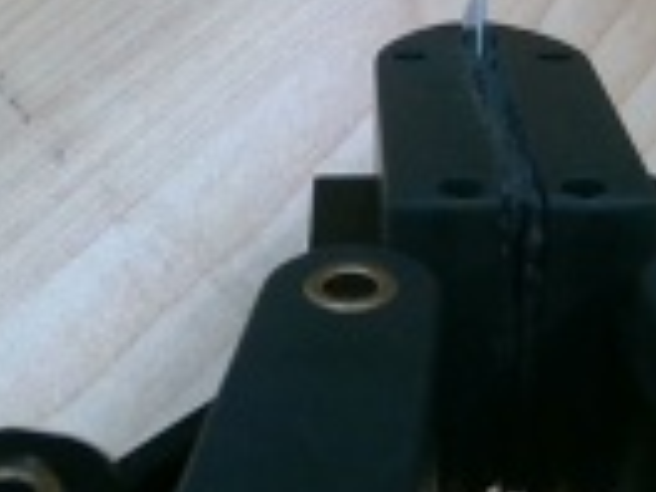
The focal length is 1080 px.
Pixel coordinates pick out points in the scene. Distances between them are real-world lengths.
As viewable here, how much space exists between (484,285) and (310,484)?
3.1 cm

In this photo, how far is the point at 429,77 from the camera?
116mm

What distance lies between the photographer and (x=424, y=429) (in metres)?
0.066

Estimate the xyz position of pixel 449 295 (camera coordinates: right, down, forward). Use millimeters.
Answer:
(10, 4, 88)

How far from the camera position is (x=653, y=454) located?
0.081 m

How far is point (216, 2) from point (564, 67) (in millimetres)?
102

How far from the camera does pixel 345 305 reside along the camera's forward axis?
0.256 feet

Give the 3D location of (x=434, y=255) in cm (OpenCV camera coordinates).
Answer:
(0.9, 0.1, 8.8)

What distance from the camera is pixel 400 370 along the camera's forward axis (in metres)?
0.070

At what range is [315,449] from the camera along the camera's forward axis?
6.4 centimetres

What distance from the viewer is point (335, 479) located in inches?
2.42

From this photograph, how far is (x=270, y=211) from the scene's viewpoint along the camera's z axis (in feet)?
0.608

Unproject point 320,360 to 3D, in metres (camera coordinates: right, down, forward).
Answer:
(0.000, 0.007, 0.072)

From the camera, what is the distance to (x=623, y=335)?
0.084m
